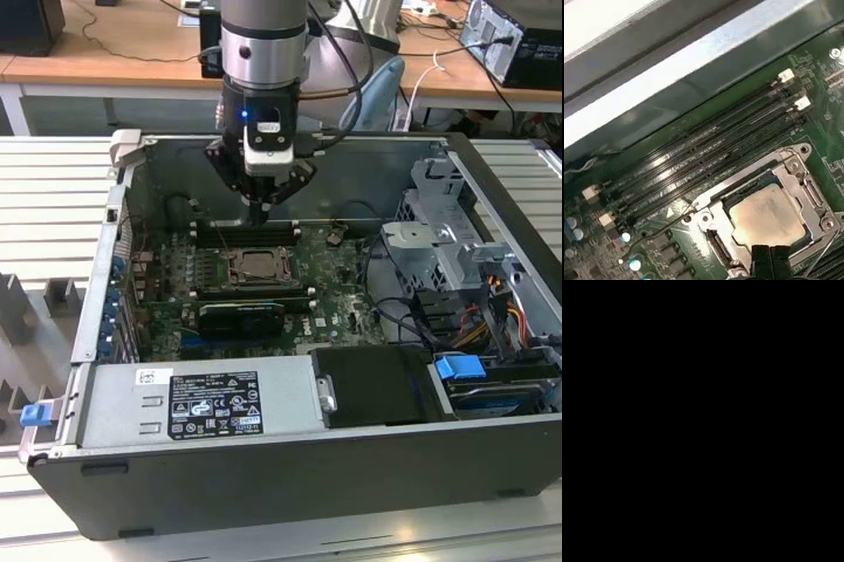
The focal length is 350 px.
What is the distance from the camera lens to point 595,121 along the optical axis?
9.4cm

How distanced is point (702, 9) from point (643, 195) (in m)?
0.177

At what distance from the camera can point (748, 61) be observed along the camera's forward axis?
0.636ft

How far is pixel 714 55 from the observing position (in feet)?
0.293

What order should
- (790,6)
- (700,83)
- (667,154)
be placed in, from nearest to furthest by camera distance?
1. (790,6)
2. (700,83)
3. (667,154)

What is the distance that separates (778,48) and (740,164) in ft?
0.267

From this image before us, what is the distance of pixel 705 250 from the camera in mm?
244

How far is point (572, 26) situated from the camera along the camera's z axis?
27.4 centimetres

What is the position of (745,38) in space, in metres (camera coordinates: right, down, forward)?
(0.011, -0.026, 0.088)

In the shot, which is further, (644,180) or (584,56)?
(644,180)

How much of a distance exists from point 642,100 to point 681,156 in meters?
0.151

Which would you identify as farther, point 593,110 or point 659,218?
point 659,218

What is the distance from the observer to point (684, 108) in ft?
0.751

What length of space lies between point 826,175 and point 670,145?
11.0 centimetres

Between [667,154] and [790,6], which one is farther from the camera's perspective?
[667,154]

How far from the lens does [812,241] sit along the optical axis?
22.9cm

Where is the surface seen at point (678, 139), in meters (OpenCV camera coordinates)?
(-0.017, 0.000, 0.240)

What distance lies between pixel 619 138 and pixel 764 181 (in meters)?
0.099

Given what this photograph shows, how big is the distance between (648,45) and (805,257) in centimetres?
19.9

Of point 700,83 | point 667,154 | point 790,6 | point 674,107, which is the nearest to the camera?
point 790,6

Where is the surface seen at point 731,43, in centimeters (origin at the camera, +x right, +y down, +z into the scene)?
(0.7, -2.5, 8.9)

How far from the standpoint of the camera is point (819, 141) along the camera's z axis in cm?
23.1

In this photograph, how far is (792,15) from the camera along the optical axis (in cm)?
8.8
